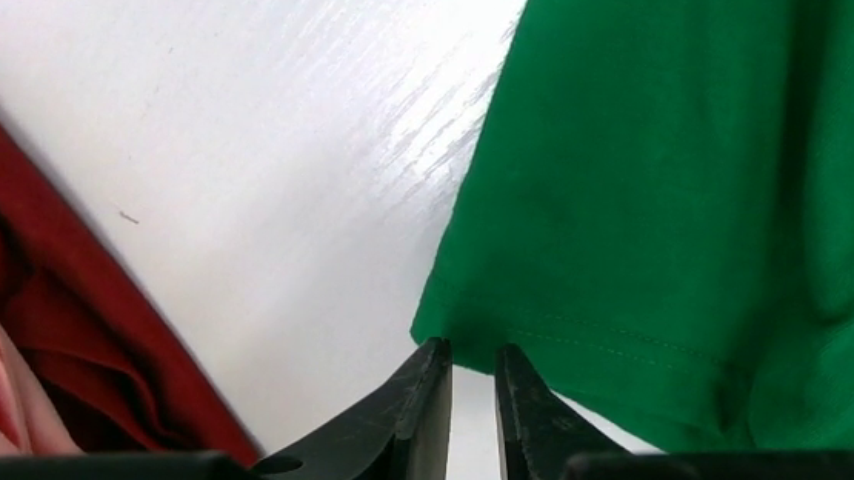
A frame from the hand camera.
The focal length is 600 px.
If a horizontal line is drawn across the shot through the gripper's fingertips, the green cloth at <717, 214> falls above it.
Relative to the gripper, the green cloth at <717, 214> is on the right.
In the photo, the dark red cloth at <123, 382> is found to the left of the gripper.
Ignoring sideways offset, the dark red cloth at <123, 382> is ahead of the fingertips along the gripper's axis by 1.5 cm.
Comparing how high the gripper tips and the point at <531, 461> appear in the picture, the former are higher.
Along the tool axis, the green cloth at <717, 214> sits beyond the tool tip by 2.3 cm.
